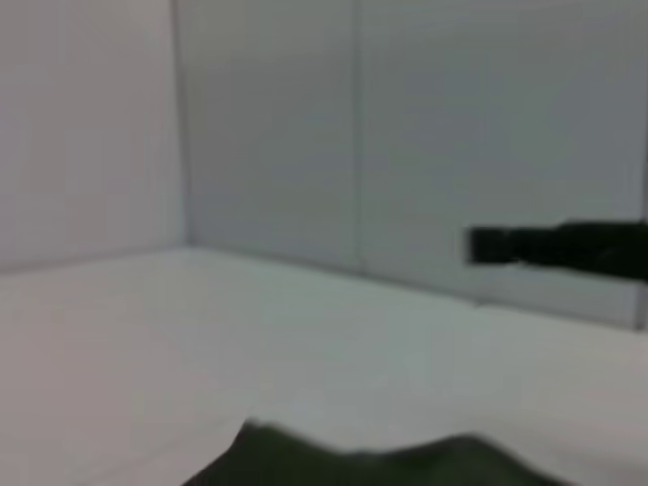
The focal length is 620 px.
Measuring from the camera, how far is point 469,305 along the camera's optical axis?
2.635 feet

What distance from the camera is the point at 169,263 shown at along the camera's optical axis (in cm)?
104.8

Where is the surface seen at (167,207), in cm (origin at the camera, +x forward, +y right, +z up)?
(112.0, -27.1, 7.2)

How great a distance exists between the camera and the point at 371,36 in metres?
0.847

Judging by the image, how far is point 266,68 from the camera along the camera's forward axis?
3.189 feet

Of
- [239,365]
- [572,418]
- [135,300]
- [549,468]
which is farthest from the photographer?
[135,300]

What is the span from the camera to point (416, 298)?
2.756 feet

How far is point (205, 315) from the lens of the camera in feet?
2.455

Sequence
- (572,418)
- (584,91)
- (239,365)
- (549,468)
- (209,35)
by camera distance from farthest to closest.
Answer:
1. (209,35)
2. (584,91)
3. (239,365)
4. (572,418)
5. (549,468)

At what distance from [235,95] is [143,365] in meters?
0.569

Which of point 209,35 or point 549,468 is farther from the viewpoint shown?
point 209,35

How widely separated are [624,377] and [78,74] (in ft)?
2.796

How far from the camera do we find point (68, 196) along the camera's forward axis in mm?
969

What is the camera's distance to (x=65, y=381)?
0.538 meters

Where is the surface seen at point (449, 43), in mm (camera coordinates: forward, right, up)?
(778, 165, 256)

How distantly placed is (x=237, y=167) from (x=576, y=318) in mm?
582

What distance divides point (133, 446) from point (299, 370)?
0.184 m

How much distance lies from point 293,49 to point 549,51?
38.4 centimetres

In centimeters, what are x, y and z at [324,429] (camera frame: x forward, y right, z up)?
(45.4, 0.5, -13.4)

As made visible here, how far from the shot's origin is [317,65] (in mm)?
909

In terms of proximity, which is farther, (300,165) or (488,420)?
(300,165)

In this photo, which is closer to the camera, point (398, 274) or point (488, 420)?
point (488, 420)

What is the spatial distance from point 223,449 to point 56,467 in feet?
0.347
